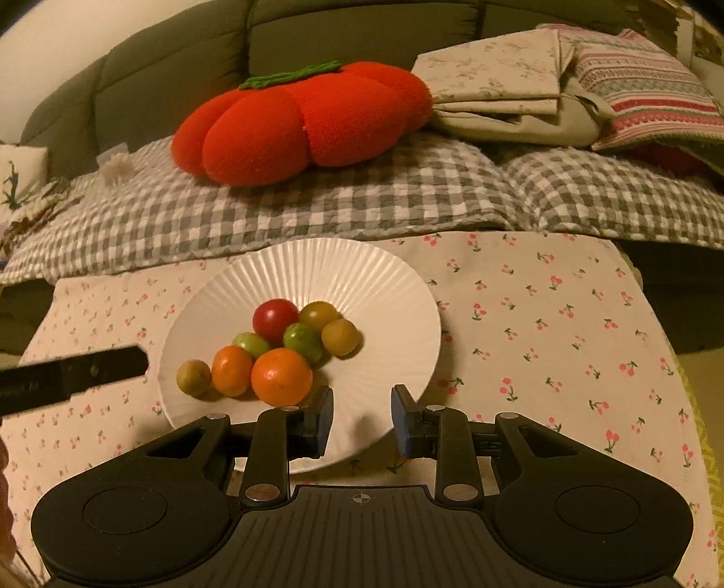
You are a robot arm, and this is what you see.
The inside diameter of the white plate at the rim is 19.8 centimeters.
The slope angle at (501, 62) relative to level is 33°.
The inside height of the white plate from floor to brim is 3.5 centimeters.
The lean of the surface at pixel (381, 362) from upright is 61°.
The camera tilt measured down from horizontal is 44°.
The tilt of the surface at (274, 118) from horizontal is 36°.
